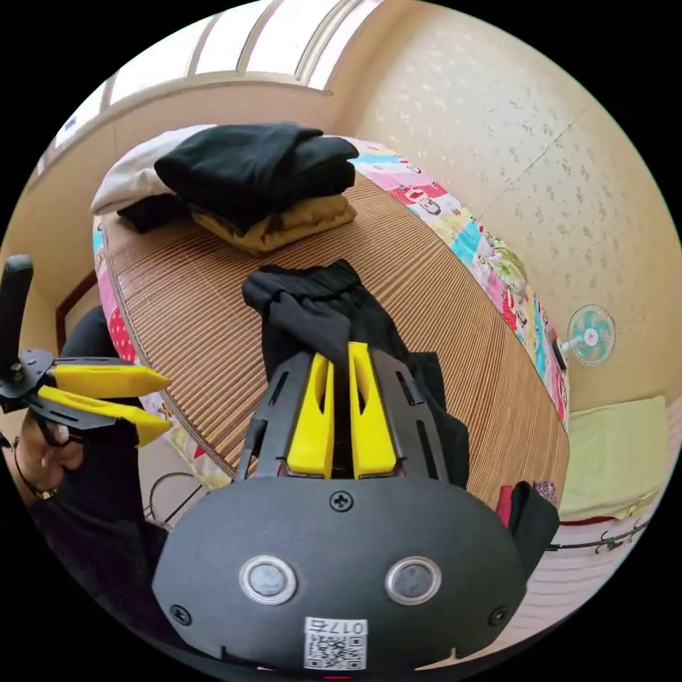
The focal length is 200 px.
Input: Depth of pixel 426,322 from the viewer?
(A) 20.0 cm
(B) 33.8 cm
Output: (B)
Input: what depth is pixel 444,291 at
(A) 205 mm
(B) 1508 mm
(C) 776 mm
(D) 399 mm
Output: (D)
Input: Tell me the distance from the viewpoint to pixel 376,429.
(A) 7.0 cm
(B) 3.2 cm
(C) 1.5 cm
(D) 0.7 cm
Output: (A)
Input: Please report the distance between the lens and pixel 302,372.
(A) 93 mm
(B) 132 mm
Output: (A)
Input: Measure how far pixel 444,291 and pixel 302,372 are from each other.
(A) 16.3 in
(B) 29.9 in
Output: (A)
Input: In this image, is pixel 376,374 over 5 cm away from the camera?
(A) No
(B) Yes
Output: (B)
